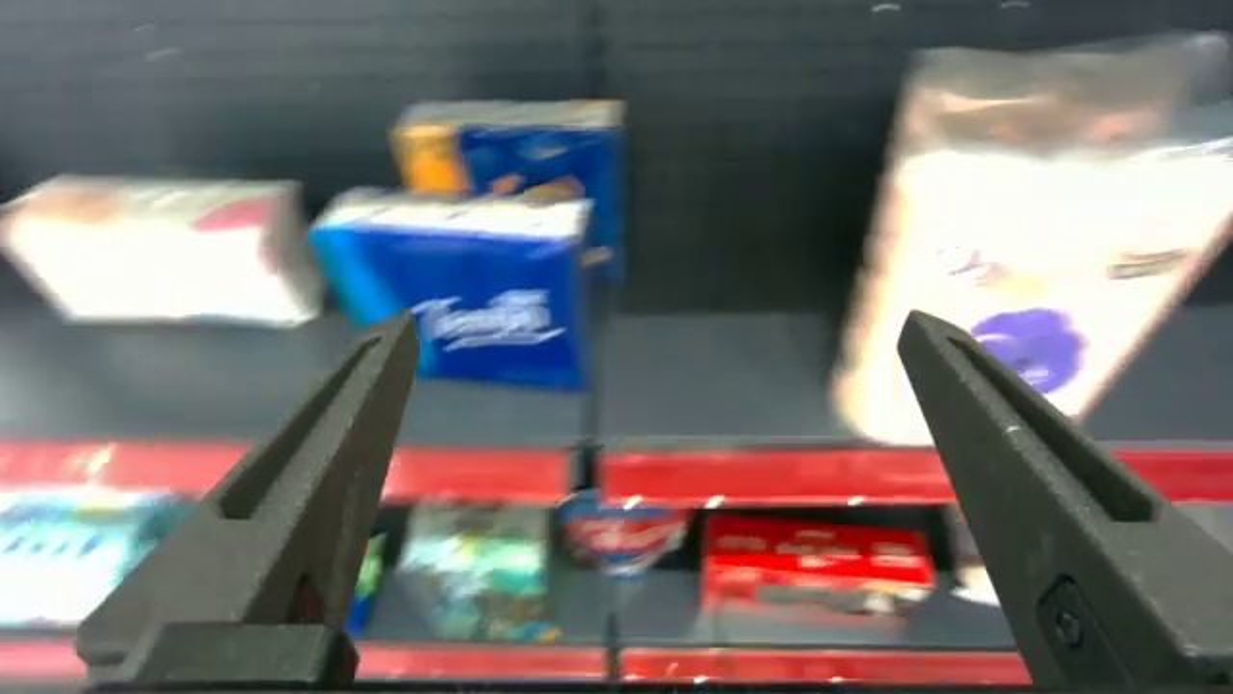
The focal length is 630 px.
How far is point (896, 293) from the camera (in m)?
0.36
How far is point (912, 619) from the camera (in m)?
0.75
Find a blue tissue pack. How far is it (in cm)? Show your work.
Pixel: (459, 261)
Endpoints: (333, 284), (582, 295)
Size in the image = sqrt((582 - 333)**2 + (295 - 284)**2) = 249 px
True size ~ 16.8 cm
Distance from the camera = focal length * true size / size in the image = 630 * 16.8 / 249 = 42.5 cm
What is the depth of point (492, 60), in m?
0.53
